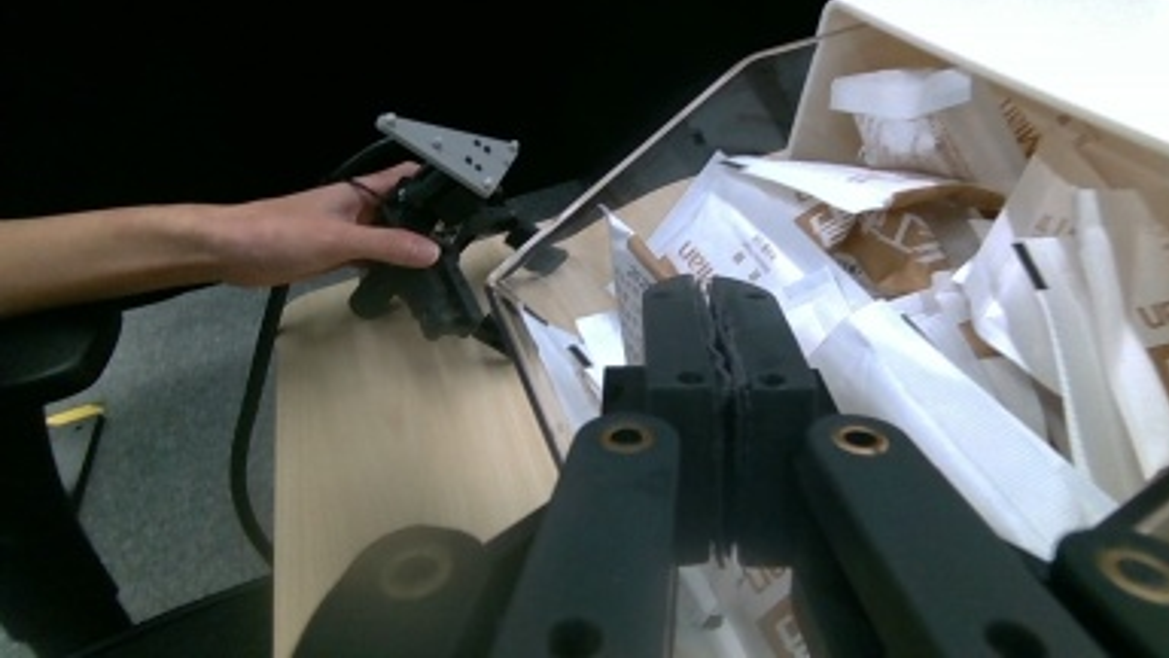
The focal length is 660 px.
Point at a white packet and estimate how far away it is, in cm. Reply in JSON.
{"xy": [926, 111], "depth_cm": 16.0}
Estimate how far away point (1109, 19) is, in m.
0.147
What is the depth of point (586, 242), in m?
0.181
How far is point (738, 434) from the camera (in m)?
0.081
